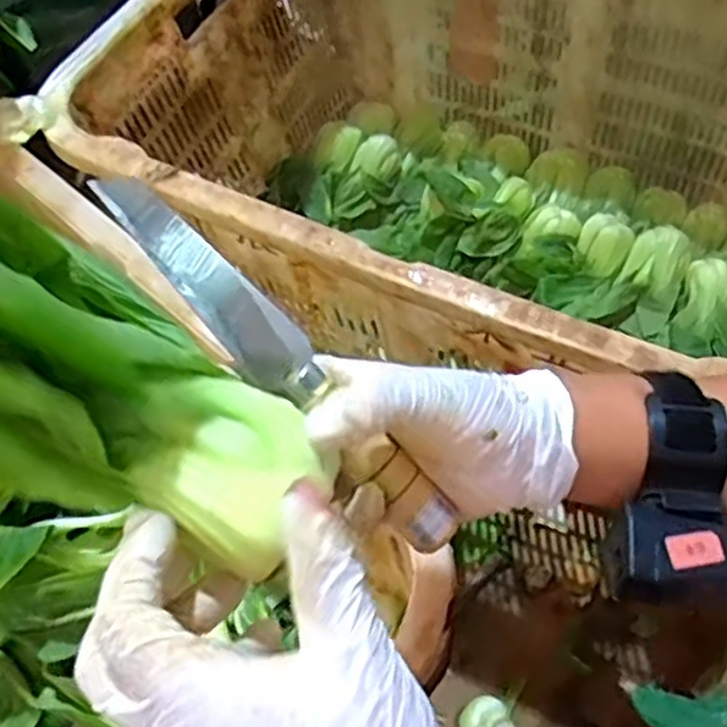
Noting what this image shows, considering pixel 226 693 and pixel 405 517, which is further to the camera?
pixel 405 517

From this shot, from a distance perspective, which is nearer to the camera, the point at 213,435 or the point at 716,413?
the point at 213,435

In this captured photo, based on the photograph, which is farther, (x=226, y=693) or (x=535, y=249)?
(x=535, y=249)

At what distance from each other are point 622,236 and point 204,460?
678mm

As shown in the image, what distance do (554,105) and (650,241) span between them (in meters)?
0.222

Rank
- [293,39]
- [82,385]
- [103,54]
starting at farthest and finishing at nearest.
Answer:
[293,39]
[103,54]
[82,385]

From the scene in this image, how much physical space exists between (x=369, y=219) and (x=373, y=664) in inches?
30.15

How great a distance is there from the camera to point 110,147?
602 mm

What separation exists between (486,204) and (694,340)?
0.889 feet

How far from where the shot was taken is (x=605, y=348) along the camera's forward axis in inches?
18.51

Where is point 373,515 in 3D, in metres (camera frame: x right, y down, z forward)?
(0.005, 0.061, 0.330)

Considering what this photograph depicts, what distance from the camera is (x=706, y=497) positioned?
32.7 centimetres

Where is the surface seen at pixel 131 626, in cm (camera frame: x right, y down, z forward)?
(-6.7, 7.7, 25.1)

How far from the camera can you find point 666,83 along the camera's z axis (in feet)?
2.679

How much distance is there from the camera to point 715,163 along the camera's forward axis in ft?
2.821

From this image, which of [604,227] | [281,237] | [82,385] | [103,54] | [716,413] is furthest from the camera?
[604,227]

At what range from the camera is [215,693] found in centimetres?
24.1

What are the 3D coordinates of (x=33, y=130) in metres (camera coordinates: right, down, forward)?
(-0.250, -0.181, 0.620)

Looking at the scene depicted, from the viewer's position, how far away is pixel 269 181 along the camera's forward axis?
36.00 inches

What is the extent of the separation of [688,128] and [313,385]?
2.317 ft

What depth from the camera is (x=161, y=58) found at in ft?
2.379

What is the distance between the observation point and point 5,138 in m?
0.618

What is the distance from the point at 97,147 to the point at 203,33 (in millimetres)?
236
